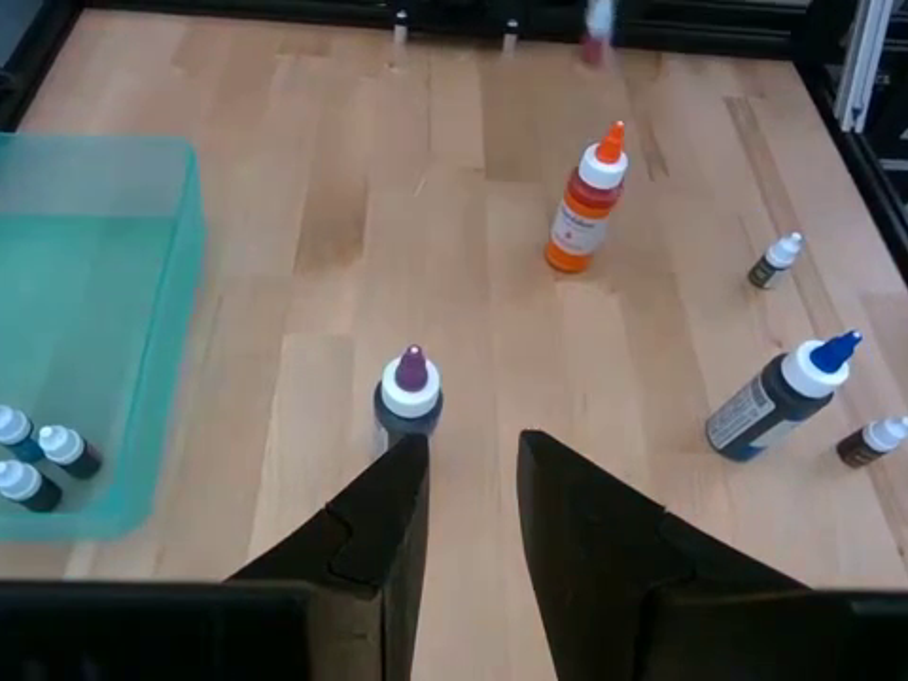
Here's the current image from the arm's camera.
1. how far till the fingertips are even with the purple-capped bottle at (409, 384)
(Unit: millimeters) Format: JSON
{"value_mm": 160}
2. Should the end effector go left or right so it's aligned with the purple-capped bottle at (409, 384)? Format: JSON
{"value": "left"}
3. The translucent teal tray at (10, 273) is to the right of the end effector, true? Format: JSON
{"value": false}
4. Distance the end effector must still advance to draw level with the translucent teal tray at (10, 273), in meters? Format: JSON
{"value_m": 0.311}
